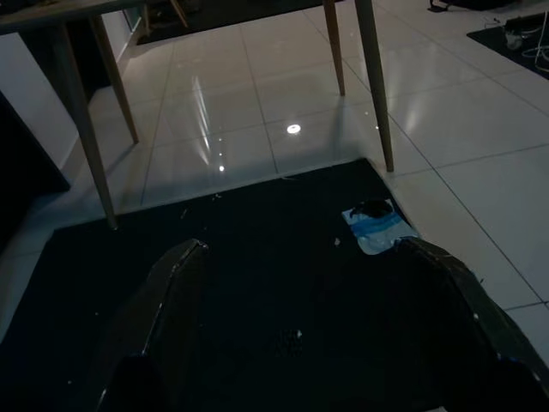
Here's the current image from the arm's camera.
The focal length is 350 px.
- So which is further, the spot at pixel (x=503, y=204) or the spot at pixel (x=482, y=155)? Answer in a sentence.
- Between the spot at pixel (x=503, y=204) and the spot at pixel (x=482, y=155), the more distant from the lens is the spot at pixel (x=482, y=155).
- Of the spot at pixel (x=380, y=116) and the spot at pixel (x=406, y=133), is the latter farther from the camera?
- Yes
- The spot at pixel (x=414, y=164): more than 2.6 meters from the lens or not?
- No
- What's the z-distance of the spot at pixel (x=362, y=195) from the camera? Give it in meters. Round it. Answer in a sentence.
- The image puts the spot at pixel (x=362, y=195) at a depth of 1.16 meters.
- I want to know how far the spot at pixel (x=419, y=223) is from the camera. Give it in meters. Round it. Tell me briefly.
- The spot at pixel (x=419, y=223) sits 1.05 meters from the camera.
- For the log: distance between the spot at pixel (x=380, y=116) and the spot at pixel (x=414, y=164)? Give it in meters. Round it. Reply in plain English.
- Straight-line distance, the spot at pixel (x=380, y=116) to the spot at pixel (x=414, y=164): 0.24 meters.
